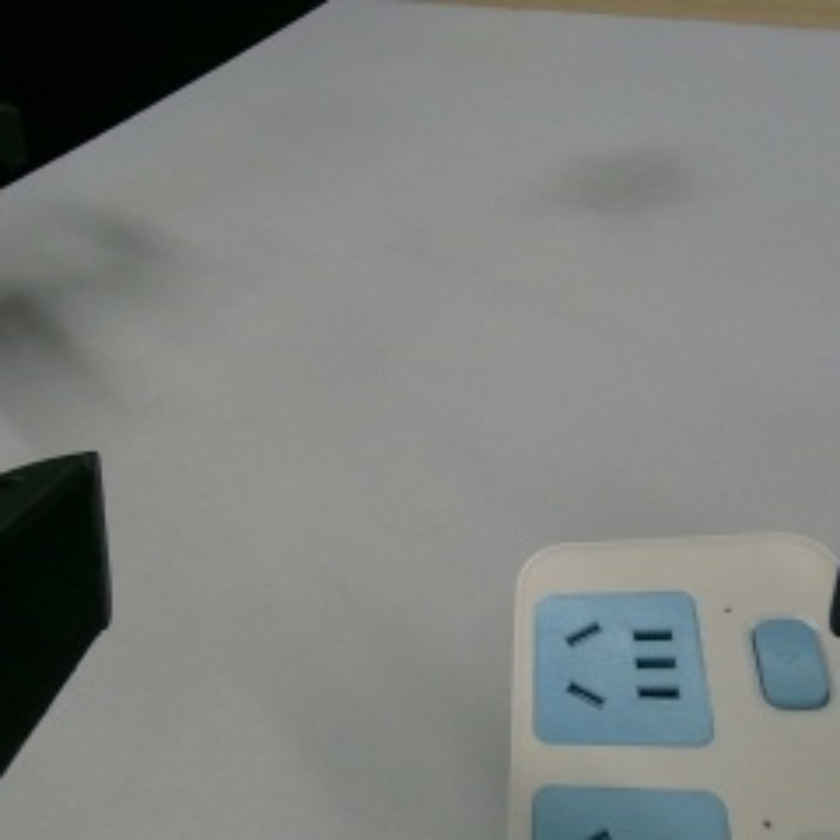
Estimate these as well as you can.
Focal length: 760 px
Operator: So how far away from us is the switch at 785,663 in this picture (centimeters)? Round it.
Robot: That's 15 centimeters.
